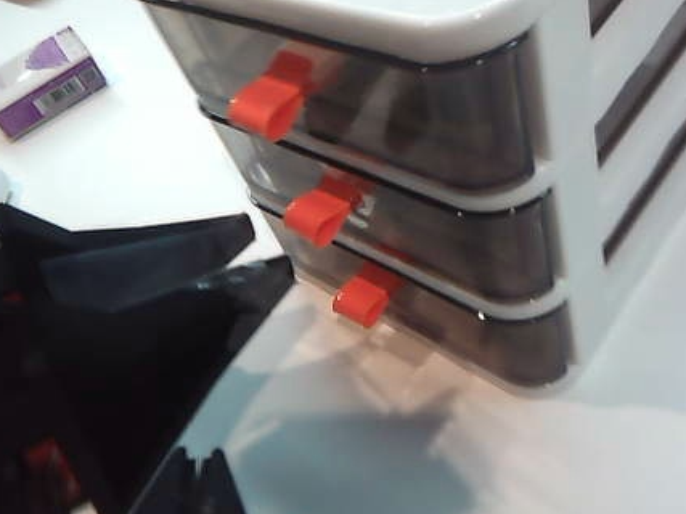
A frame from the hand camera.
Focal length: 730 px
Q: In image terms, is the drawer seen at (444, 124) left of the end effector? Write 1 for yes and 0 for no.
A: 0
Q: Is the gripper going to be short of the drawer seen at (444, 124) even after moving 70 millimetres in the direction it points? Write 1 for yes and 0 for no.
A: 1
